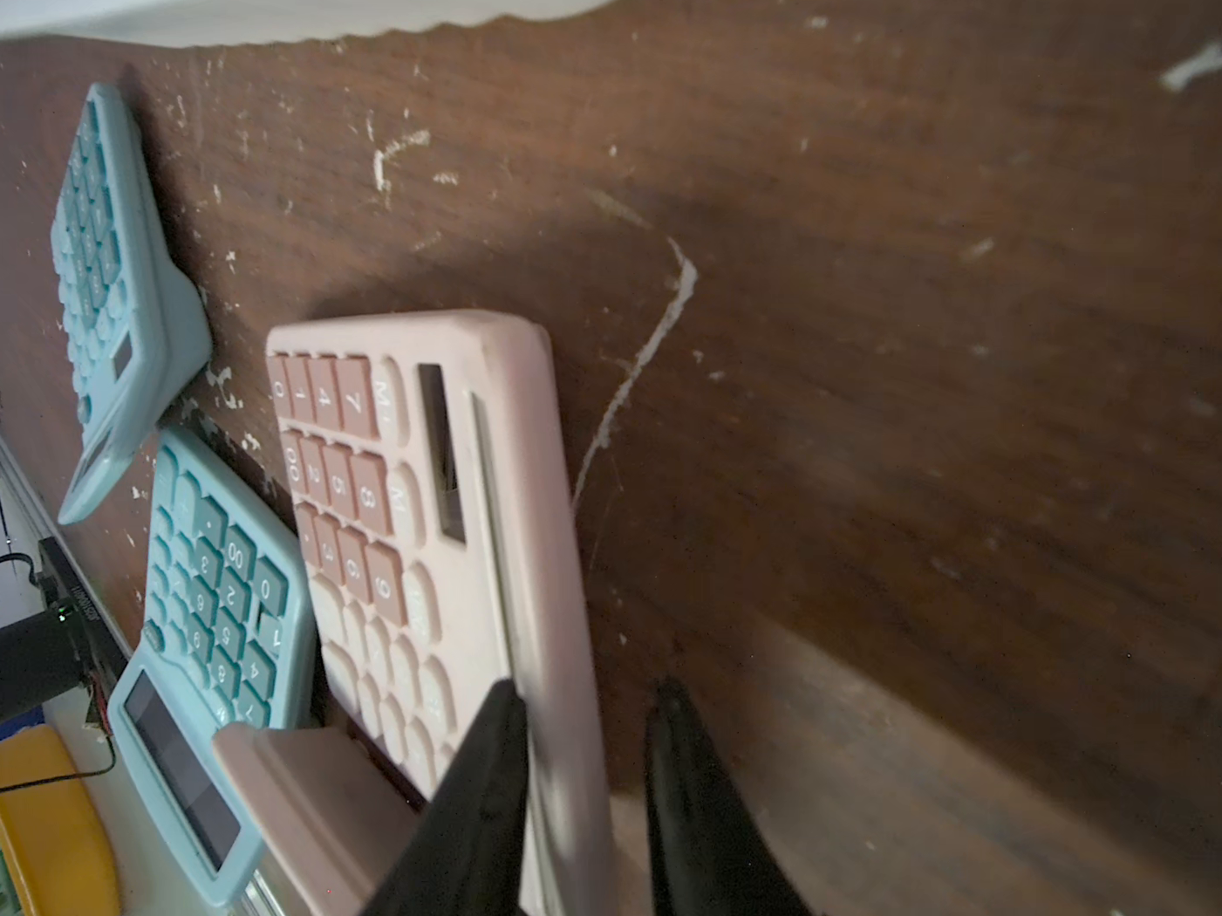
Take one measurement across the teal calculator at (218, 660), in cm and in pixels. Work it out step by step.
Real span ≈ 15.0 cm
Edge pixels: (180, 866), (250, 489)
Span in pixels = √((250 - 180)² + (866 - 489)²) = 383 px
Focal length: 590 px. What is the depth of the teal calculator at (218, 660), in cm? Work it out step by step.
Depth = focal length × real span / span in pixels = 590 × 15.0 / 383 = 23.1 cm
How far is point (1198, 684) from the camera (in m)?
0.073
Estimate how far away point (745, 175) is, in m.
0.094
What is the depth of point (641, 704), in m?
0.130
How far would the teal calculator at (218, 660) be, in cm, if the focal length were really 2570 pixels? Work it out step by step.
Depth = focal length × real span / span in pixels = 2570 × 15.0 / 383 = 100.7 cm
